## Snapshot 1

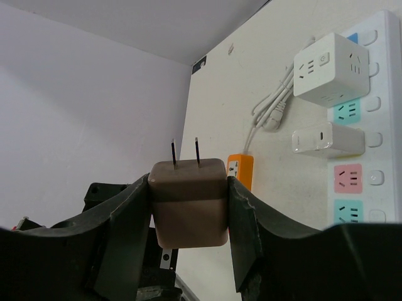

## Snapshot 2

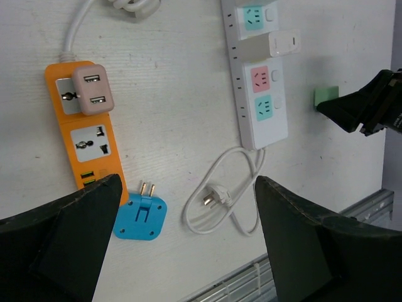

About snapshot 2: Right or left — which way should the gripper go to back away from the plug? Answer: Right.
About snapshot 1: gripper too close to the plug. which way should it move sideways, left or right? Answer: Left.
